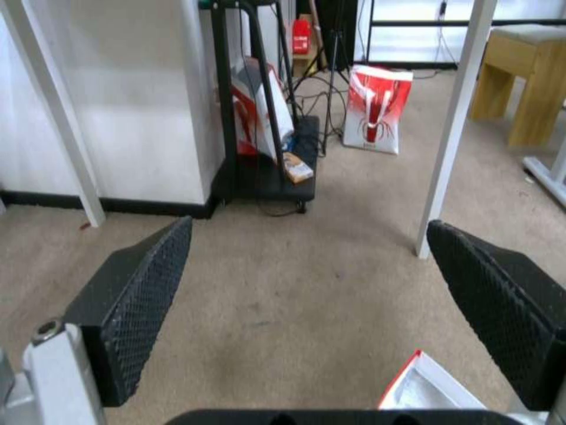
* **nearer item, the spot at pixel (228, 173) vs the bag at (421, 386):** the bag at (421, 386)
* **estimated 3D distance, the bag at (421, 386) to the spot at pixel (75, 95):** 118.3 centimeters
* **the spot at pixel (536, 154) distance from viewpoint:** 148.1 centimeters
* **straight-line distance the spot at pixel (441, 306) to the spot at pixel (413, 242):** 23.3 centimeters
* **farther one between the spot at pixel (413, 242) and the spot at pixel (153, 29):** the spot at pixel (413, 242)
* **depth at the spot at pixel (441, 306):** 82.1 centimeters
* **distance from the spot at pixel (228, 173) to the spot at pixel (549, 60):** 161.1 centimeters
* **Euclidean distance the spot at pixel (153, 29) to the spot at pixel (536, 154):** 181.5 centimeters
